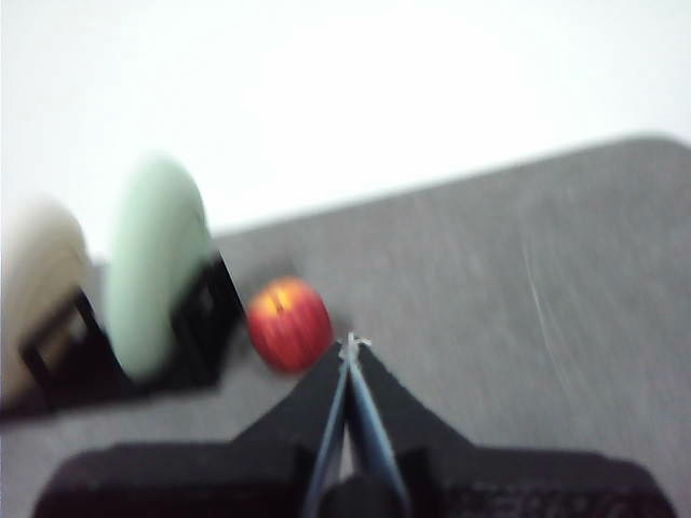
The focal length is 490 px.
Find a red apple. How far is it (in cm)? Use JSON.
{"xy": [292, 334], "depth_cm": 40.6}
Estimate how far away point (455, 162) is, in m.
0.765
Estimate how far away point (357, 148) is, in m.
0.757
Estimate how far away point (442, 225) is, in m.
0.635
